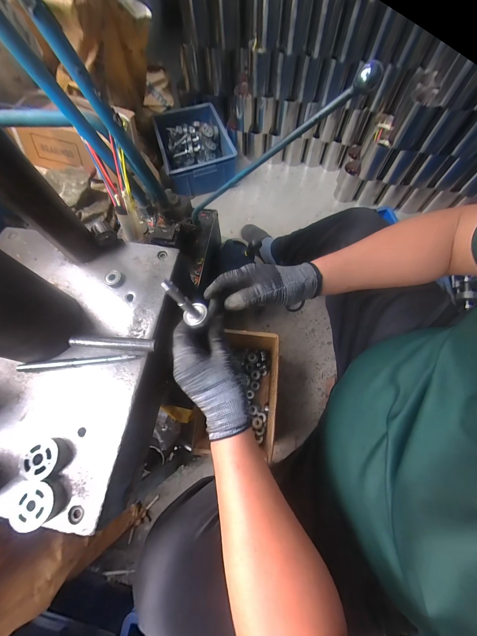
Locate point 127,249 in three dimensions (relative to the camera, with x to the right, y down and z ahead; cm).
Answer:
(-21.8, -13.6, 47.8)

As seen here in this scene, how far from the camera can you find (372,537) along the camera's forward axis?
261 millimetres

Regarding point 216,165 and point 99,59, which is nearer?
point 99,59

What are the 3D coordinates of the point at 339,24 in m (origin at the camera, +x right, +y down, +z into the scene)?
(0.467, -1.353, 1.122)

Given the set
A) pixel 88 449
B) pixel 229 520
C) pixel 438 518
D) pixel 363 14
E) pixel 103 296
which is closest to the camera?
pixel 438 518

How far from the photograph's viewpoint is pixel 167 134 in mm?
1002

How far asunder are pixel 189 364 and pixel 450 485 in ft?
0.866

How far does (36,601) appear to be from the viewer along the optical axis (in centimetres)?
42.2

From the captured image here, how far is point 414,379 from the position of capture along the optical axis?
11.44 inches

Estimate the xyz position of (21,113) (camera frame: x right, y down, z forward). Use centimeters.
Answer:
(-39.3, -36.9, 43.9)

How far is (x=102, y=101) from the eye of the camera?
371mm

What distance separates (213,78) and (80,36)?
522 mm

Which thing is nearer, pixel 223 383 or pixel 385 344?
pixel 223 383

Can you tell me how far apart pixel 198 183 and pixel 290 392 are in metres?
0.899

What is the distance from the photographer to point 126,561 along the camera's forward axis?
0.643 m

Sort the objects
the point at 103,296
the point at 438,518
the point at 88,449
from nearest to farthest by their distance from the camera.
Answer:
the point at 438,518 < the point at 88,449 < the point at 103,296

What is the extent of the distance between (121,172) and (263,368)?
613mm

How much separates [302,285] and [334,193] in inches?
35.94

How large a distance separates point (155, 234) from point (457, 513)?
654 mm

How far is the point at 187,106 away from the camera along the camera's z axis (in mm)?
1091

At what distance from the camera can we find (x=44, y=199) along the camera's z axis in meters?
0.362

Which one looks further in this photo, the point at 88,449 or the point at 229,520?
the point at 88,449

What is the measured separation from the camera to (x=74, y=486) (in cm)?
33.7
